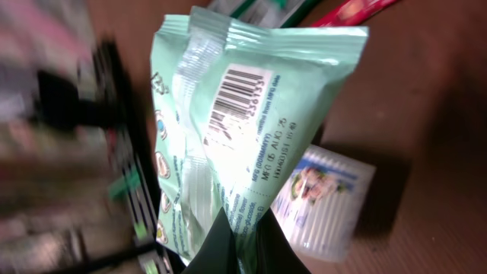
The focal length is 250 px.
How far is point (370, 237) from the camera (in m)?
0.235
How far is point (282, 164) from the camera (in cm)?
7.2
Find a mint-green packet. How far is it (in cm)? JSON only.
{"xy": [228, 129], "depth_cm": 8.1}
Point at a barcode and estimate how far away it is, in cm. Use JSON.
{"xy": [242, 95], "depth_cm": 7.8}
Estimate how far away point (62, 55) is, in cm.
91.3
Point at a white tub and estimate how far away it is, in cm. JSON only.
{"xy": [323, 198], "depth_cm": 19.4}
